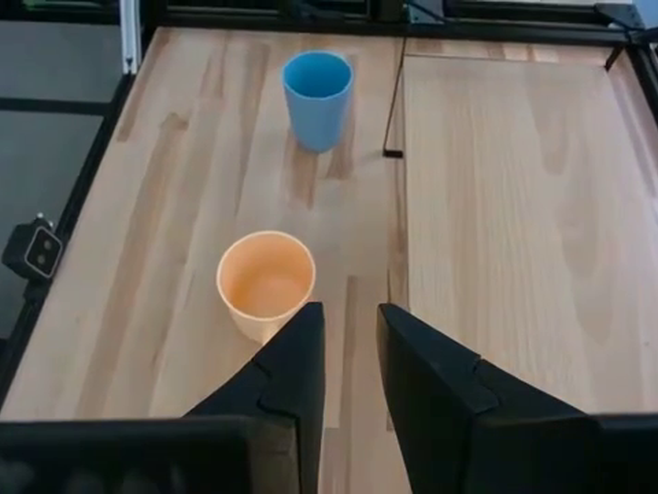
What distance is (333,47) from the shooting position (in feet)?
2.203

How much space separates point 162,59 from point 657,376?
0.687 metres

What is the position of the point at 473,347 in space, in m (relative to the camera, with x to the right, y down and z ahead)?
(0.096, 0.067, 0.300)

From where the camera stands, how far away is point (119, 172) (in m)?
0.550

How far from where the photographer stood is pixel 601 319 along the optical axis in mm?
310

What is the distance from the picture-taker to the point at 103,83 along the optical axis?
1794 mm

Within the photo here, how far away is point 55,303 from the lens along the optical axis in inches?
18.24

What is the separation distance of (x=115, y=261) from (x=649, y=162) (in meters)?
0.658

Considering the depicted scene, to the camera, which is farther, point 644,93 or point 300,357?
point 644,93

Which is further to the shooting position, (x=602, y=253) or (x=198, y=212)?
(x=198, y=212)

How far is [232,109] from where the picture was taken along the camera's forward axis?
23.83 inches

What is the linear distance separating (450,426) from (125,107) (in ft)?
2.128

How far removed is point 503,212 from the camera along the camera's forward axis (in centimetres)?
35.3

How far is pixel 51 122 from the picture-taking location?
1.681m

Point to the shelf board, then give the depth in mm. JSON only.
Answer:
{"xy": [527, 206], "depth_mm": 355}

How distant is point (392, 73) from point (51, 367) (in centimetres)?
56.1

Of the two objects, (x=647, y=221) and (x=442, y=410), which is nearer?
(x=442, y=410)

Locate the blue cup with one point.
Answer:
(318, 96)

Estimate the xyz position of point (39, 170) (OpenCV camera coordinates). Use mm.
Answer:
(-1039, -273, 1565)
